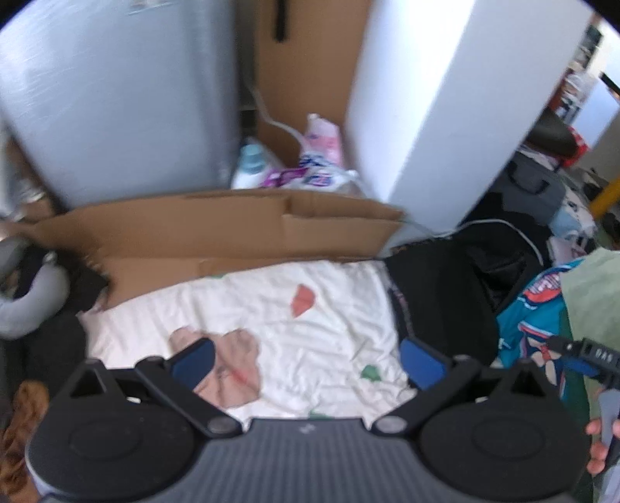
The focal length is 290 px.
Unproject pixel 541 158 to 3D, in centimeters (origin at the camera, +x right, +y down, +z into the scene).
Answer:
(77.8, -38.3, 66.9)

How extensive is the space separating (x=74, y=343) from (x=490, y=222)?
1.15 meters

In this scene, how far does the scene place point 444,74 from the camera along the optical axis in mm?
307

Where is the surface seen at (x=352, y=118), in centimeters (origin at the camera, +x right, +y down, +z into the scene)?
(11.2, -40.9, 67.8)

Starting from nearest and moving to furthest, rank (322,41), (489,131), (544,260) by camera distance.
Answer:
(489,131), (322,41), (544,260)

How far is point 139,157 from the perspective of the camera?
1.440 feet

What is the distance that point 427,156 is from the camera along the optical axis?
17.72 inches

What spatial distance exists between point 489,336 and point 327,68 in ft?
2.50

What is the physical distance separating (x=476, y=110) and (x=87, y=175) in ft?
2.42

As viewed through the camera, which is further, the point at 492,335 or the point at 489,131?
the point at 492,335

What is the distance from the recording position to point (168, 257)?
66.0 cm

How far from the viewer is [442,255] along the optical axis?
24.55 inches

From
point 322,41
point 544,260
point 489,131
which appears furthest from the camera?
point 544,260

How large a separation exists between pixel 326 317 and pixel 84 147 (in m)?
0.62

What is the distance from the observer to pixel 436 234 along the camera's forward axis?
673 millimetres

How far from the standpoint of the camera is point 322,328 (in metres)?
0.61

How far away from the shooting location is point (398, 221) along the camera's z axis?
53.8cm

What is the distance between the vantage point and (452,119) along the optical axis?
375mm

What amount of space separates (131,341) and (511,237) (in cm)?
106.7

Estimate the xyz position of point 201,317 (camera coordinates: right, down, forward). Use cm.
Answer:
(-23.7, 9.8, 58.6)

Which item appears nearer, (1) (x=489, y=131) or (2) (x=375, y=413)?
(1) (x=489, y=131)

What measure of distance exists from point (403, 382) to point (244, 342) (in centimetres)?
36.5
